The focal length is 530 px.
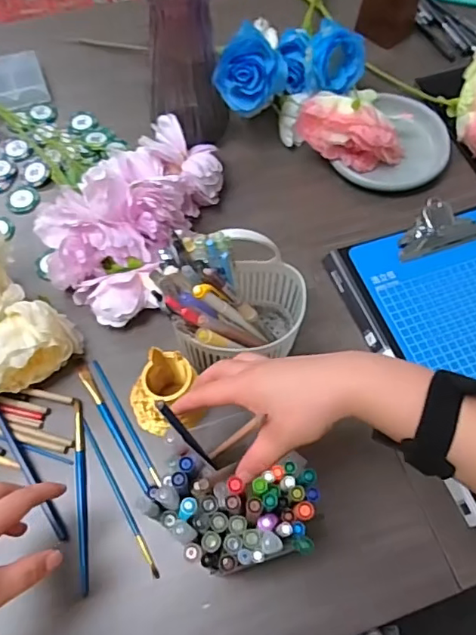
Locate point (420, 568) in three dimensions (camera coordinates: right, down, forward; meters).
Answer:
(0.162, 0.223, 0.466)

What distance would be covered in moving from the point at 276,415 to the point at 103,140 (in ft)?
1.564

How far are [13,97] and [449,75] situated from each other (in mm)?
576

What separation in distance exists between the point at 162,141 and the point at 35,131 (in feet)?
0.566

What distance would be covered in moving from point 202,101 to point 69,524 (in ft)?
1.555

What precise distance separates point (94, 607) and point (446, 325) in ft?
1.408

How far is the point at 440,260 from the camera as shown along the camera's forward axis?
23.15 inches

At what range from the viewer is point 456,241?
1.963 feet

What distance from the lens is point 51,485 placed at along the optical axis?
391mm

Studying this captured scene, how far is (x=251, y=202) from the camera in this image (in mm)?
639

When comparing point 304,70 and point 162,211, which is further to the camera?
point 304,70

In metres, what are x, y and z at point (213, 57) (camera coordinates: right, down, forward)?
(-0.027, -0.289, 0.589)

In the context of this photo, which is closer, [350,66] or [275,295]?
[275,295]

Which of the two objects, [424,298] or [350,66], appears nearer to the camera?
[424,298]

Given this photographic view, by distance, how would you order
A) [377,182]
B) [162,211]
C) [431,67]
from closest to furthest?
[162,211], [377,182], [431,67]

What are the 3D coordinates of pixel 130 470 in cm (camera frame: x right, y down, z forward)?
(-10.1, 14.4, 49.6)

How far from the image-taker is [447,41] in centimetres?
76.1

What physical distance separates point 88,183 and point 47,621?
0.419m

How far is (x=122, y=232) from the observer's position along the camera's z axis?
1.808 ft

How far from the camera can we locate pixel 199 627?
0.445m

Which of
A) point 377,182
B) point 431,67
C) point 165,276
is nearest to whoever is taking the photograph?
point 165,276

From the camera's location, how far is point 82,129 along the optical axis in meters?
0.697

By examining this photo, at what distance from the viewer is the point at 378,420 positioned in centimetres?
33.3
